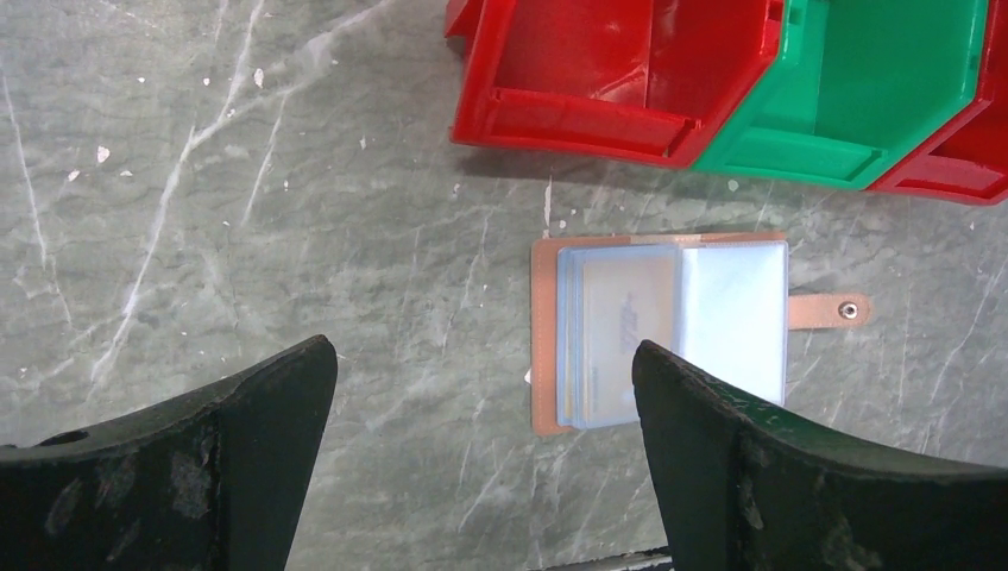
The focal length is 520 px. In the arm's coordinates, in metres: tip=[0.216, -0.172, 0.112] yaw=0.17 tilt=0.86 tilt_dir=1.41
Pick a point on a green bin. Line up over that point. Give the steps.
Green bin: pixel (865, 83)
Where the gripper would land: (413, 306)
Gap right in the image ≈ 0.245 m
Gap up in the image ≈ 0.120 m
Image right, in the arm's axes = (cos(yaw), sin(yaw)) = (cos(0.17), sin(0.17)) = (0.986, 0.169)
Image up, in the arm's axes = (-sin(yaw), cos(yaw)) = (-0.169, 0.986)
Move = gap right · image right + gap up · image up = 0.245 · (0.986, 0.169) + 0.120 · (-0.169, 0.986) = (0.221, 0.160) m
Target = tip + move = (0.216, -0.172) + (0.221, 0.160) = (0.437, -0.012) m
Distance to move = √(0.221² + 0.160²) = 0.273 m
Already lined up (within 0.02 m)? 0.273 ≥ 0.02, so no
